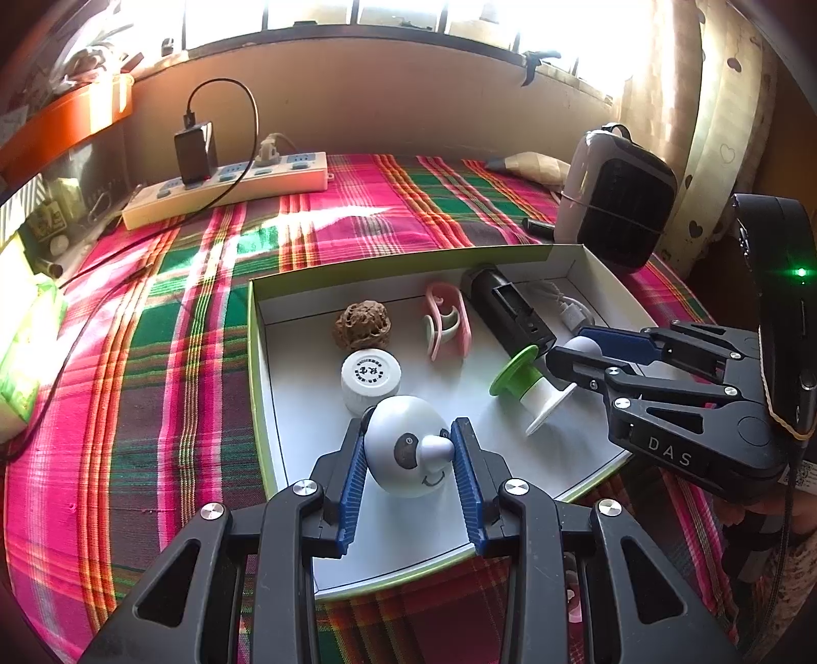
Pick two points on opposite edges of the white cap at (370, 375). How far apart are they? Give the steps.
Physical span ≈ 2.9 cm
Opposite edges: (342, 393), (395, 360)
Apparent span = √((395 - 342)² + (393 - 360)²) = 62 px
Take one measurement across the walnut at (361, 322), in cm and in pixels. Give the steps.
Physical span ≈ 2.3 cm
Opposite edges: (360, 302), (363, 348)
Apparent span = √((363 - 360)² + (348 - 302)²) = 46 px
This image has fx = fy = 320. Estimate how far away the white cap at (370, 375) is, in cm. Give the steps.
Distance = focal length × physical span / apparent span = 320 × 2.9 / 62 = 15.0 cm
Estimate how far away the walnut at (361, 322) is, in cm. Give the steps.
Distance = focal length × physical span / apparent span = 320 × 2.3 / 46 = 16.0 cm
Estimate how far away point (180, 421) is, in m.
0.13
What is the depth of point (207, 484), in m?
0.11
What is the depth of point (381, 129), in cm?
42.4
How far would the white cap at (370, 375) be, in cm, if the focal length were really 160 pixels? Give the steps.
Distance = focal length × physical span / apparent span = 160 × 2.9 / 62 = 7.5 cm
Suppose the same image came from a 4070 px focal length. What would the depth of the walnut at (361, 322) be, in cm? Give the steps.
Distance = focal length × physical span / apparent span = 4070 × 2.3 / 46 = 203.5 cm
